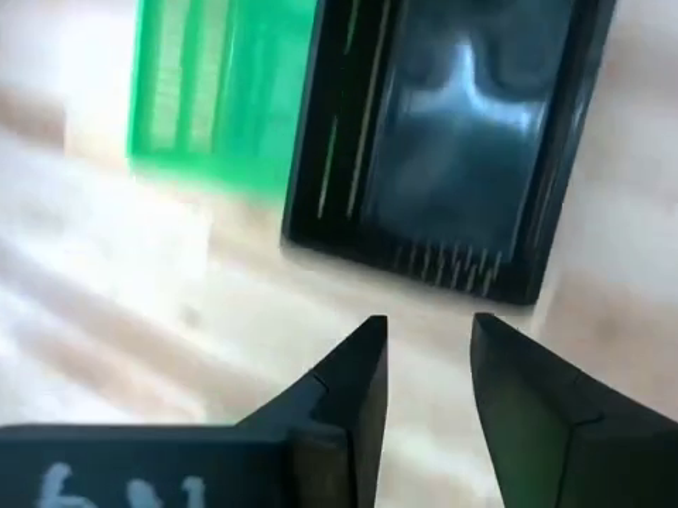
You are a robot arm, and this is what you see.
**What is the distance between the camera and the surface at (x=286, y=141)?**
28.3 cm

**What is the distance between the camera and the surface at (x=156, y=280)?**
34.5 cm

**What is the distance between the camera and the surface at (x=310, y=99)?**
20.4 cm

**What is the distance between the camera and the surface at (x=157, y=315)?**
34.9 cm

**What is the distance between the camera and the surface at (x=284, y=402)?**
6.5 cm

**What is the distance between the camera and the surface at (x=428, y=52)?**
23.1 cm

